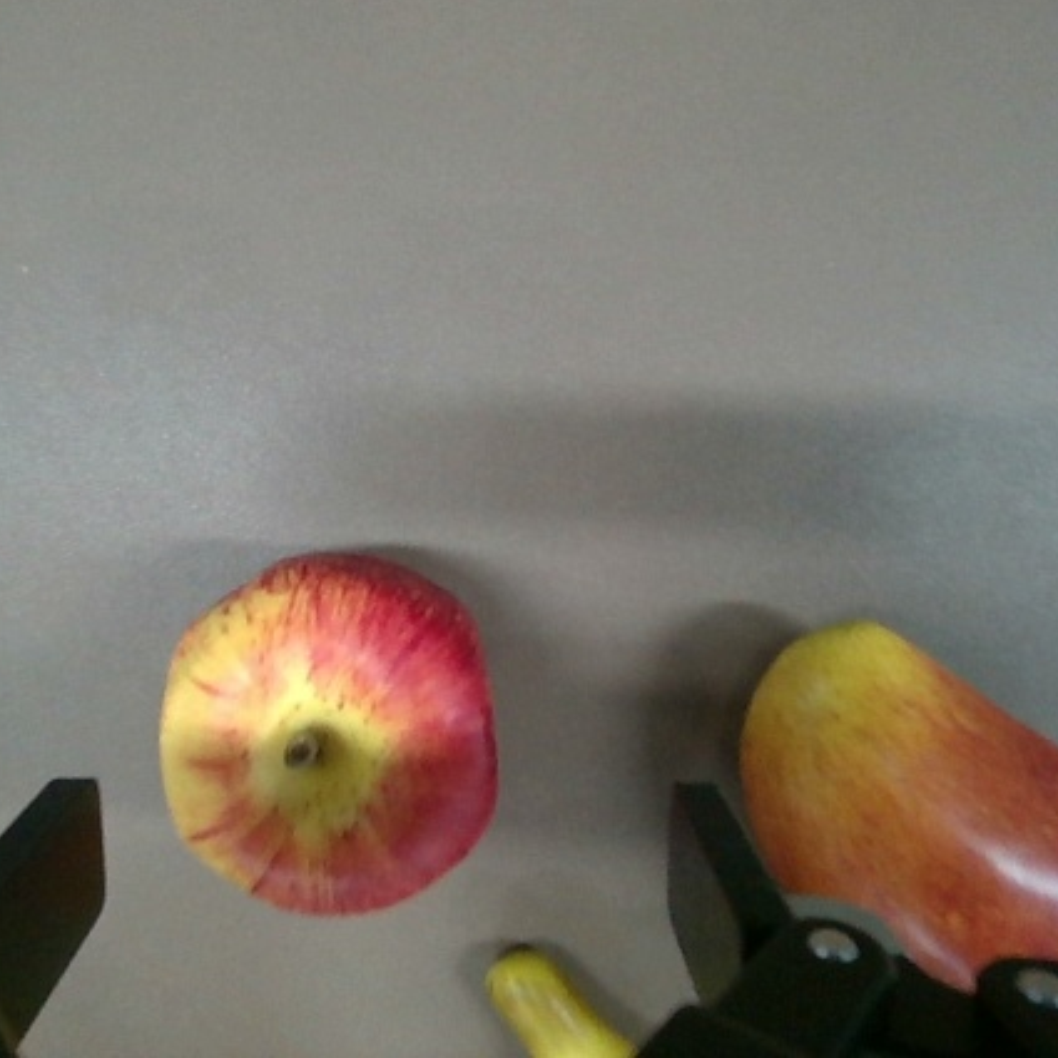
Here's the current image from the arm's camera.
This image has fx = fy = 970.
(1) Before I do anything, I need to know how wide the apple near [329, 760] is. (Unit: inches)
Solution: 2.5 inches
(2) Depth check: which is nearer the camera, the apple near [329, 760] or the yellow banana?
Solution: The apple
